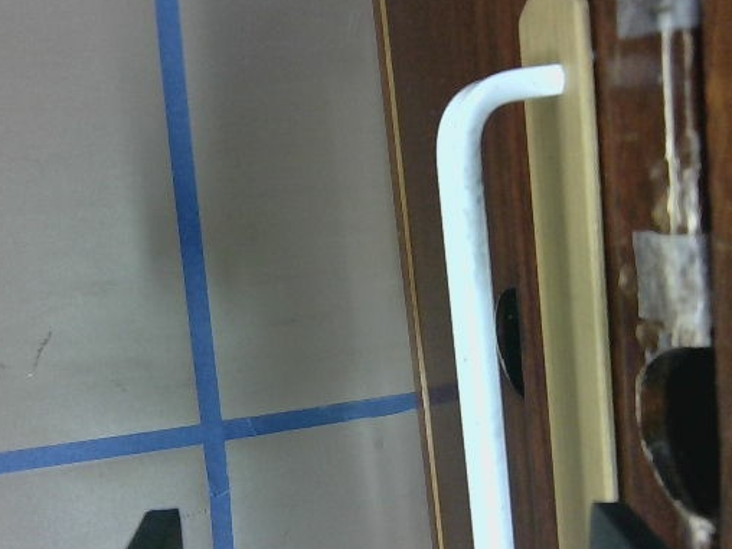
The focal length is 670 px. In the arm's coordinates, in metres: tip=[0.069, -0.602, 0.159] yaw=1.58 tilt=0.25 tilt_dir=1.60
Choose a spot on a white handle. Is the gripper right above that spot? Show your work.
White handle: pixel (464, 118)
Where the gripper would land: (273, 364)
Offset right in the image ≈ 0.025 m
Offset up in the image ≈ 0.096 m
Image right, in the arm's axes = (cos(yaw), sin(yaw)) = (cos(1.58), sin(1.58)) = (-0.009, 1.000)
Image up, in the arm's axes = (-sin(yaw), cos(yaw)) = (-1.000, -0.009)
Move = offset right × image right + offset up × image up = 0.025 × (-0.009, 1.000) + 0.096 × (-1.000, -0.009) = (-0.096, 0.024) m
New position = tip + move = (0.069, -0.602) + (-0.096, 0.024) = (-0.027, -0.578) m
Distance to move = √((-0.096)² + 0.024²) = 0.099 m
Lined up (within 0.02 m)? 0.099 ≥ 0.02, so no
